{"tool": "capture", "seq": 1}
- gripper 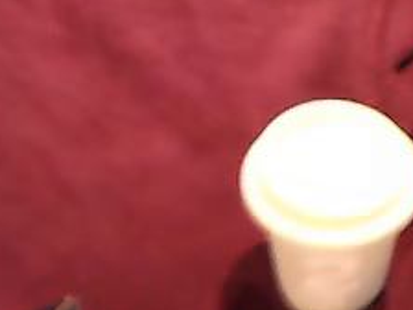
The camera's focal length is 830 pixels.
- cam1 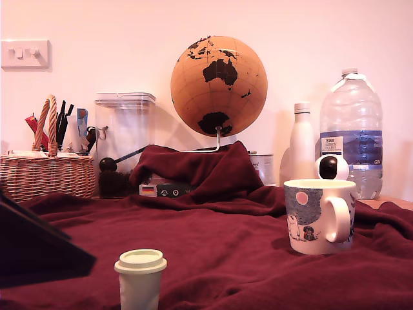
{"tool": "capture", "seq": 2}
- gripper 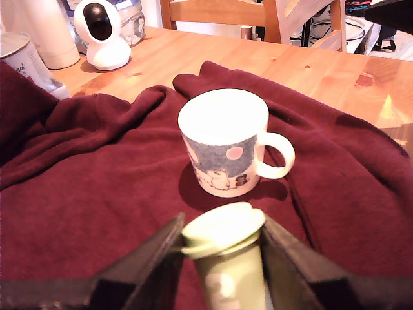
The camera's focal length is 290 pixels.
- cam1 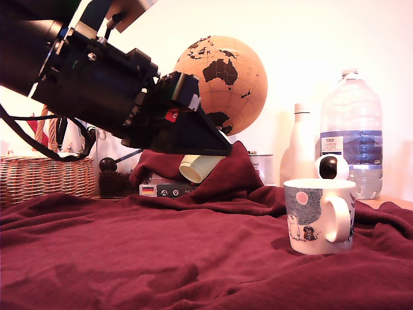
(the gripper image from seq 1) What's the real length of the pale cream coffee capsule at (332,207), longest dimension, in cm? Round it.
around 5cm
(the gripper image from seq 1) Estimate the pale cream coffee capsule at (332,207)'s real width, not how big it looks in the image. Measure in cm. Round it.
3cm
